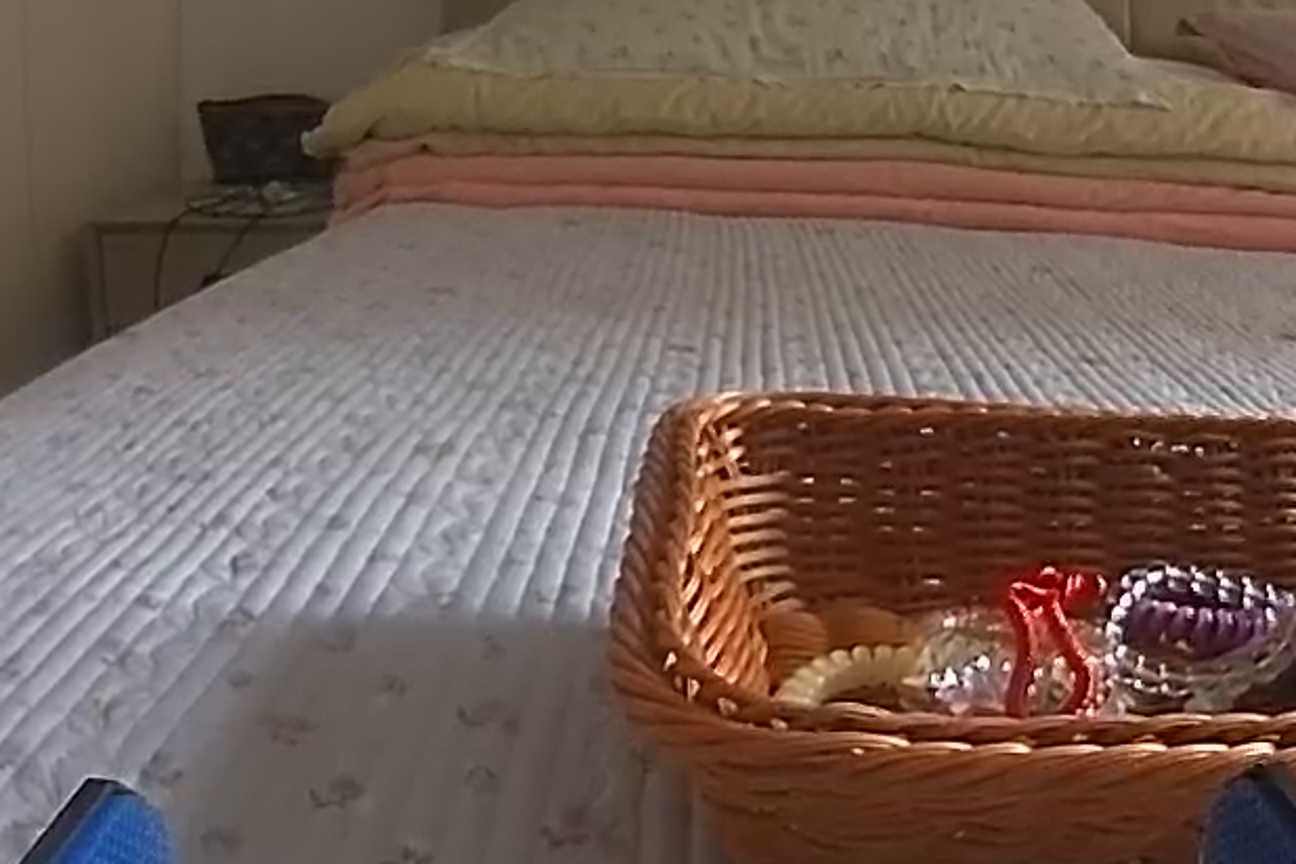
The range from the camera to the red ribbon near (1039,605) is 29.4cm.
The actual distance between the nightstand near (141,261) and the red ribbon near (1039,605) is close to 163.3cm.
